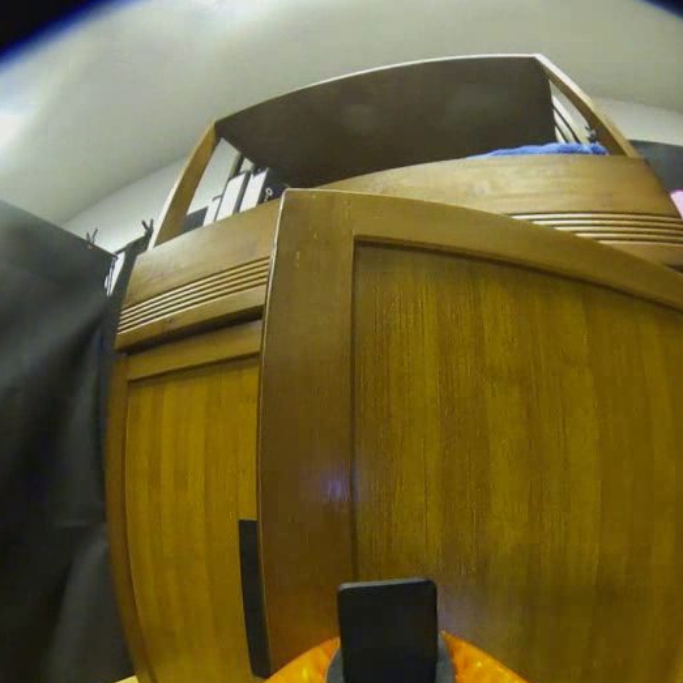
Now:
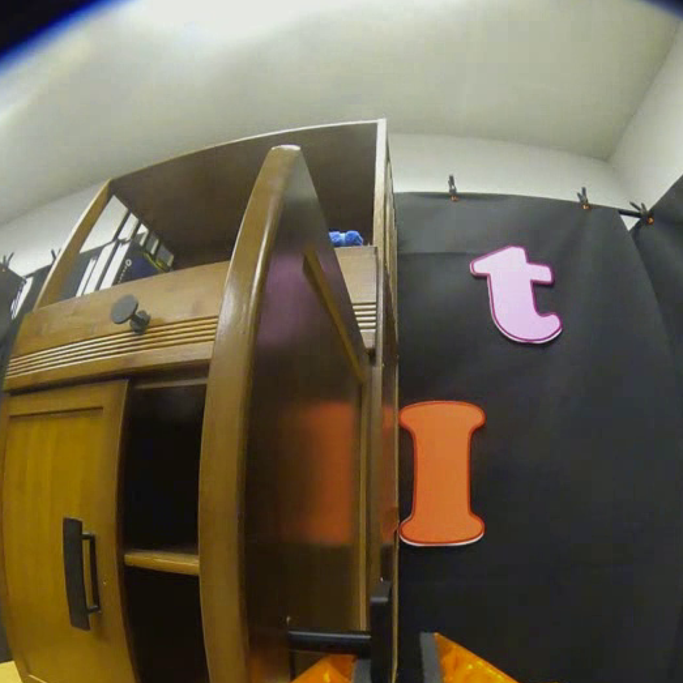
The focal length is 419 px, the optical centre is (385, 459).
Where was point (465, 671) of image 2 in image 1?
on the gripper
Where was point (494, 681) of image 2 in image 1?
on the gripper
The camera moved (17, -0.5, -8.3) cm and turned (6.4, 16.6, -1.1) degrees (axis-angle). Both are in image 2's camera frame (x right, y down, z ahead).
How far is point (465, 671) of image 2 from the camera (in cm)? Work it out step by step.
In image 1: it moves with the camera, so can't triangulate
Estimated depth ≈ 10.8 cm
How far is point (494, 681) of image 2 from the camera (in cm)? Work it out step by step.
In image 1: it moves with the camera, so can't triangulate
Estimated depth ≈ 10.0 cm
